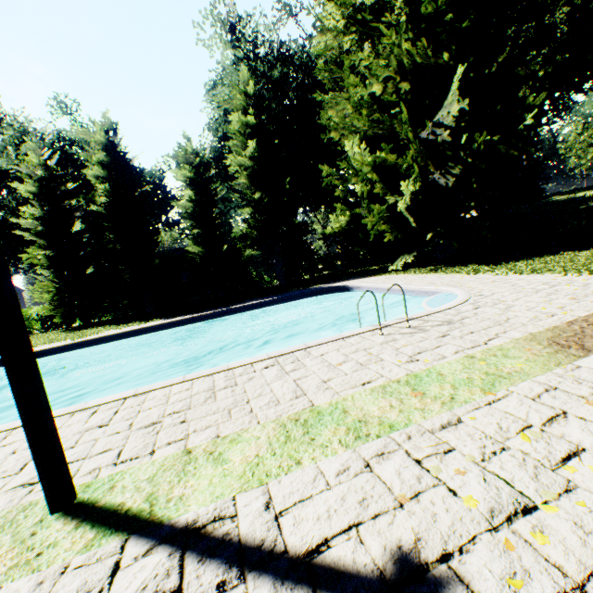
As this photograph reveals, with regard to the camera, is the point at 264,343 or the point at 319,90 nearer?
the point at 264,343

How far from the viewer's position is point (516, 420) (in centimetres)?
280

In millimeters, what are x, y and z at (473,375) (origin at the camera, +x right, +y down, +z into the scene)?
(2273, 1015, 3799)

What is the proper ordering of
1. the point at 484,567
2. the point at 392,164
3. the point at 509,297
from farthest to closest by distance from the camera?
the point at 392,164 > the point at 509,297 > the point at 484,567

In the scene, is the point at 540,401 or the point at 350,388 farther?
the point at 350,388

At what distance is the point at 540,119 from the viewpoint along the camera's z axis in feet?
46.2

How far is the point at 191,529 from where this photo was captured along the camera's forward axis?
7.39 feet

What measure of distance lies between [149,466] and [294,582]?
2.09 m

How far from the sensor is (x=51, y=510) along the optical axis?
2.69m

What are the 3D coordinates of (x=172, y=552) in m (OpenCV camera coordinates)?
(-0.87, 1.80, 2.09)

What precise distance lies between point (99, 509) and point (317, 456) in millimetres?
2008

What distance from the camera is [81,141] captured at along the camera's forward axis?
37.1m

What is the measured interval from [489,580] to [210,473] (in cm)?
226

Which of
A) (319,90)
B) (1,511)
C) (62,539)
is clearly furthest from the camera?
(319,90)

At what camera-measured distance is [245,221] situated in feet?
74.0

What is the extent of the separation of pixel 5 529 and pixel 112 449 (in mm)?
1066

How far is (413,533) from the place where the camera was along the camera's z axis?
190 centimetres

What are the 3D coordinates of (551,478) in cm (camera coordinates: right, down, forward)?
(182, 130, 212)

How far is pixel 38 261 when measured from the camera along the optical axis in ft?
64.1

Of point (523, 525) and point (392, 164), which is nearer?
point (523, 525)

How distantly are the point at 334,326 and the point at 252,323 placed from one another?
173 inches

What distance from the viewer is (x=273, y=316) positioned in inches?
641

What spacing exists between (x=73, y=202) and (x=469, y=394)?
87.5 feet
